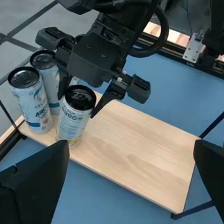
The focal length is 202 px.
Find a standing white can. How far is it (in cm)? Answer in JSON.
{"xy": [75, 115], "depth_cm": 34.9}
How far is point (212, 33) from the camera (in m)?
0.61
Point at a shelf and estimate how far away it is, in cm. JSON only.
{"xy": [142, 155], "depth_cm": 46.8}
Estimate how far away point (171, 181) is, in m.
0.44
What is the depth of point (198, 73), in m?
0.74
